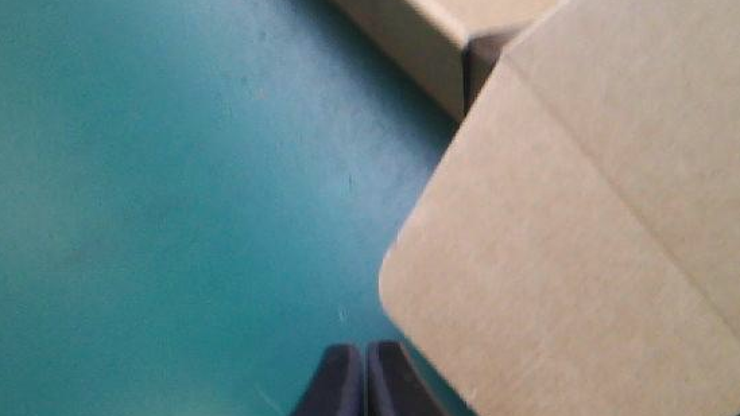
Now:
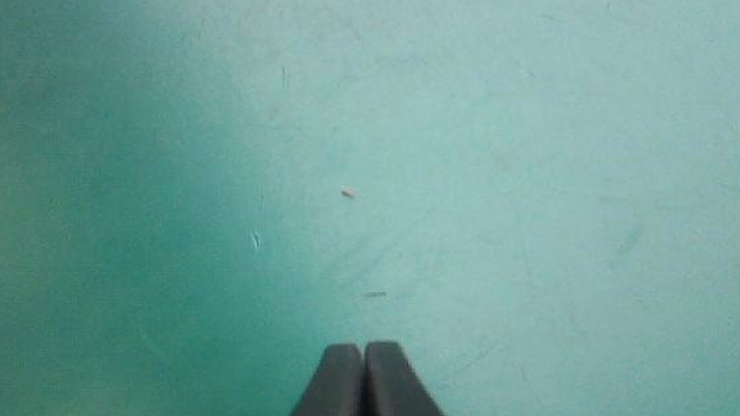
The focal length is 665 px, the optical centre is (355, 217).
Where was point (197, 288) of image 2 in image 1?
[299, 355]
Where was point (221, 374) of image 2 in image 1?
out of view
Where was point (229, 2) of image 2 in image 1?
[301, 124]
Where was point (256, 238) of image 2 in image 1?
[340, 313]
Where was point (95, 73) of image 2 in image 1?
[204, 191]
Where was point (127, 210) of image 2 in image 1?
[240, 298]
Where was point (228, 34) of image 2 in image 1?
[302, 151]
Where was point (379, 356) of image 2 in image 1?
on the gripper
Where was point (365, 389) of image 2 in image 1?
on the gripper
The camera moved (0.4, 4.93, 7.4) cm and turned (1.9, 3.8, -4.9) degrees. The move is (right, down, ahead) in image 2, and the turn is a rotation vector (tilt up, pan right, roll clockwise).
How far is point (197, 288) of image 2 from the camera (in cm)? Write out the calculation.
In image 1: (299, 355)
Lens distortion: small
Corrected for the turn = (299, 355) rotated by (-1.9, -3.8, 4.9) degrees = (241, 372)
Shift in y = 372 - 288 = 84 px
Pixels from centre = 372 - 217 = 155 px
Depth = (focal length · move down - pixels from centre · move ahead) / shift = (665 · 4.93 - 155 · 7.4) / 84 = (3278.45 - 1147) / 84 = 2131.45 / 84 = 25.4 cm
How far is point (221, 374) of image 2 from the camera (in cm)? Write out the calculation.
In image 1: out of view, so can't triangulate
Estimated depth ≈ 24.7 cm
